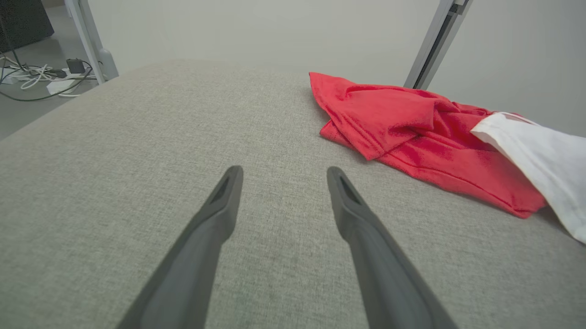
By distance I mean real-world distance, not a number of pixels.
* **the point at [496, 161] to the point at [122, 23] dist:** 96.6 cm
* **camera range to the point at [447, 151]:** 19.9 cm
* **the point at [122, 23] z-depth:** 67.9 cm
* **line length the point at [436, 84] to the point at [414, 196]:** 61.5 cm
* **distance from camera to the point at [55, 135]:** 20.9 cm
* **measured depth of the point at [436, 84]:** 64.3 cm
